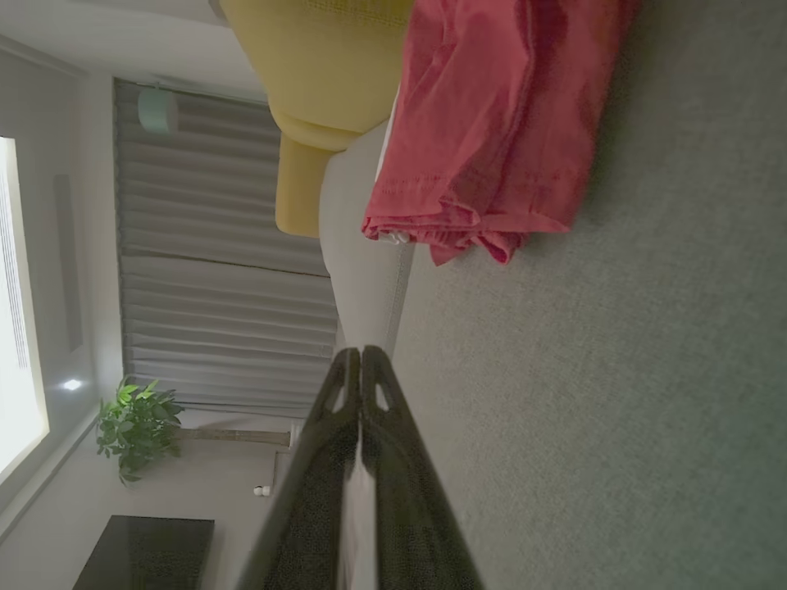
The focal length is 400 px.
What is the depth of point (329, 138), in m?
1.682
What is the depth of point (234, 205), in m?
3.713
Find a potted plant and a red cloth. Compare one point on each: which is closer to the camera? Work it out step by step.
Potted plant: pixel (138, 424), depth ~ 339.0 cm
Red cloth: pixel (507, 58), depth ~ 16.4 cm
Compare the depths: 16.4 < 339.0
Closer: red cloth
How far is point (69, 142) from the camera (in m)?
3.205
